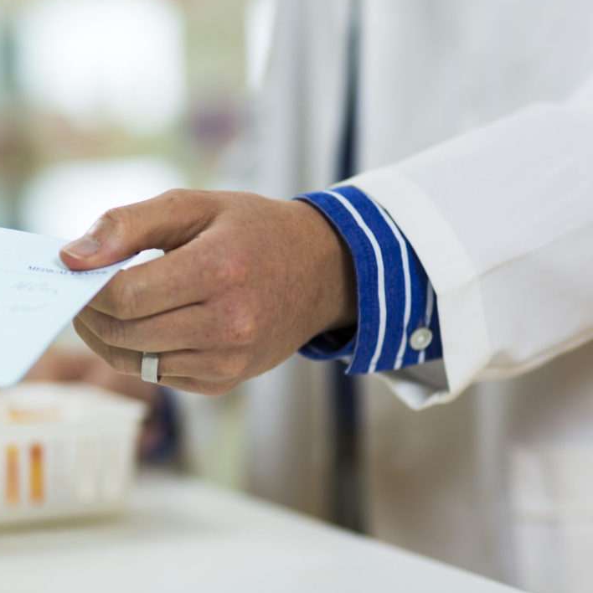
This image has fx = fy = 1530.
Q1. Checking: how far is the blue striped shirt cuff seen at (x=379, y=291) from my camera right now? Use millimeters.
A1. 670 mm

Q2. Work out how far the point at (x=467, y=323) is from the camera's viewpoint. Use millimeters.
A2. 682 mm

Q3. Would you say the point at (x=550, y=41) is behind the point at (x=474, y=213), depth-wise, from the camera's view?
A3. Yes

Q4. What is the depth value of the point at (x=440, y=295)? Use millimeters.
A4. 674 mm

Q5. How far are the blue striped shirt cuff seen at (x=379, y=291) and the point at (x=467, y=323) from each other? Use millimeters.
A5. 46 mm

